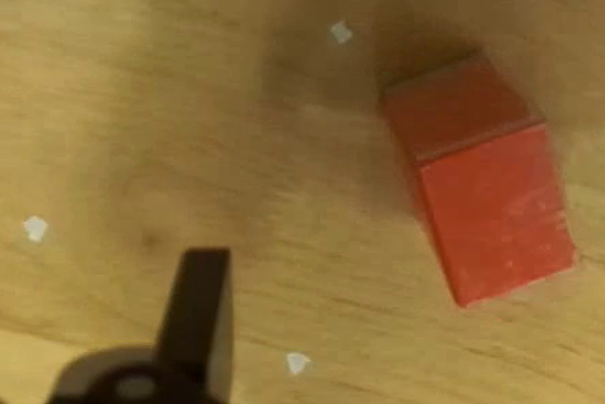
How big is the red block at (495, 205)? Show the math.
Actual size ≈ 5.0 cm
Opposite edges: (445, 67), (524, 284)
Apparent size = sqrt((524 - 445)^2 + (284 - 67)^2) = 231 px
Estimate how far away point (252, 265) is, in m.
0.237
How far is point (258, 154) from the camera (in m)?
0.224
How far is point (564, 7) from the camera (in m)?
0.218
